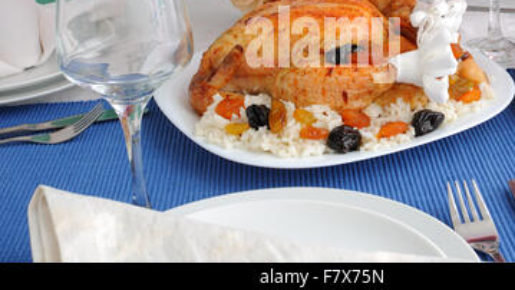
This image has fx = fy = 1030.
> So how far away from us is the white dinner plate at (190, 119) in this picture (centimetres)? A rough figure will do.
84 cm from the camera.
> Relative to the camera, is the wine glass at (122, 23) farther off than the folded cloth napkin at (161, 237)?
yes
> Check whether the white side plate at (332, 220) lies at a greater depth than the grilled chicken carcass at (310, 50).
no
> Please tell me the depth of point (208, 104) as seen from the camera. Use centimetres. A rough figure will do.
It's about 84 cm away.
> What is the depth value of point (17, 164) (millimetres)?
Its depth is about 810 mm.
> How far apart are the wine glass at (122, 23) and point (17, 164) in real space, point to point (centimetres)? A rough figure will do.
Looks like 22 cm.
